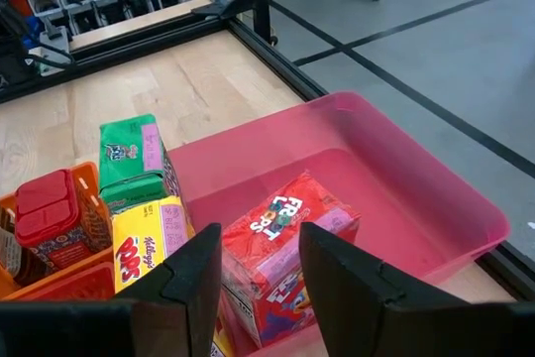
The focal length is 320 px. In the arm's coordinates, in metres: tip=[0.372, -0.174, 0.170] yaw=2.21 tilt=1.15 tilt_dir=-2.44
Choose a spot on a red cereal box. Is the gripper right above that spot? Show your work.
Red cereal box: pixel (290, 233)
Where the gripper would land: (267, 296)
Gap right in the picture ≈ 0.014 m
Gap up in the picture ≈ 0.028 m
Picture right, in the arm's axes = (cos(yaw), sin(yaw)) = (cos(2.21), sin(2.21)) = (-0.597, 0.803)
Picture up, in the arm's axes = (-sin(yaw), cos(yaw)) = (-0.803, -0.597)
Move = gap right × picture right + gap up × picture up = 0.014 × (-0.597, 0.803) + 0.028 × (-0.803, -0.597) = (-0.031, -0.005) m
Target = tip + move = (0.372, -0.174) + (-0.031, -0.005) = (0.341, -0.179) m
Distance to move = √((-0.031)² + (-0.005)²) = 0.031 m
Lined up (within 0.02 m)? 0.031 ≥ 0.02, so no
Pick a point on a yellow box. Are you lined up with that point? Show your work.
Yellow box: pixel (148, 247)
Where the gripper would land: (267, 296)
Gap right in the picture ≈ -0.055 m
Gap up in the picture ≈ 0.023 m
Picture right, in the arm's axes = (cos(yaw), sin(yaw)) = (cos(2.21), sin(2.21)) = (-0.597, 0.803)
Picture up, in the arm's axes = (-sin(yaw), cos(yaw)) = (-0.803, -0.597)
Move = gap right × picture right + gap up × picture up = -0.055 × (-0.597, 0.803) + 0.023 × (-0.803, -0.597) = (0.014, -0.058) m
Target = tip + move = (0.372, -0.174) + (0.014, -0.058) = (0.386, -0.232) m
Distance to move = √(0.014² + (-0.058)²) = 0.060 m
Lined up (within 0.02 m)? 0.060 ≥ 0.02, so no
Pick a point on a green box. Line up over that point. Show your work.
Green box: pixel (133, 149)
Where the gripper would land: (267, 296)
Gap right in the picture ≈ -0.082 m
Gap up in the picture ≈ 0.104 m
Picture right, in the arm's axes = (cos(yaw), sin(yaw)) = (cos(2.21), sin(2.21)) = (-0.597, 0.803)
Picture up, in the arm's axes = (-sin(yaw), cos(yaw)) = (-0.803, -0.597)
Move = gap right × picture right + gap up × picture up = -0.082 × (-0.597, 0.803) + 0.104 × (-0.803, -0.597) = (-0.035, -0.128) m
Target = tip + move = (0.372, -0.174) + (-0.035, -0.128) = (0.337, -0.302) m
Distance to move = √((-0.035)² + (-0.128)²) = 0.133 m
Lined up before the move (within 0.02 m)? 0.133 ≥ 0.02, so no
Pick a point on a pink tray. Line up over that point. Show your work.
Pink tray: pixel (424, 188)
Where the gripper would land: (267, 296)
Gap right in the picture ≈ 0.136 m
Gap up in the picture ≈ 0.122 m
Picture right, in the arm's axes = (cos(yaw), sin(yaw)) = (cos(2.21), sin(2.21)) = (-0.597, 0.803)
Picture up, in the arm's axes = (-sin(yaw), cos(yaw)) = (-0.803, -0.597)
Move = gap right × picture right + gap up × picture up = 0.136 × (-0.597, 0.803) + 0.122 × (-0.803, -0.597) = (-0.179, 0.036) m
Target = tip + move = (0.372, -0.174) + (-0.179, 0.036) = (0.193, -0.138) m
Distance to move = √((-0.179)² + 0.036²) = 0.183 m
Lined up before the move (within 0.02 m)? 0.183 ≥ 0.02, so no
